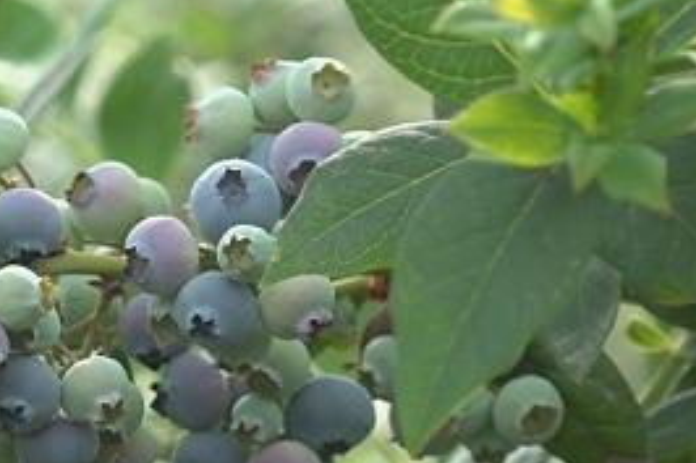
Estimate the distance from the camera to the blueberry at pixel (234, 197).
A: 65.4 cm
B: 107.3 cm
A
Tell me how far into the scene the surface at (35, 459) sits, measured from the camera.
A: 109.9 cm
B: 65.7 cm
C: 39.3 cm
B
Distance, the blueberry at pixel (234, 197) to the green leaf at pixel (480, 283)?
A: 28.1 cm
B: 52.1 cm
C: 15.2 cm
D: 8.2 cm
D
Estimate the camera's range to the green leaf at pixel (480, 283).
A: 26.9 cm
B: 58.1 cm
B
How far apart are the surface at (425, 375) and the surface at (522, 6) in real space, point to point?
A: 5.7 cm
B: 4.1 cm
A
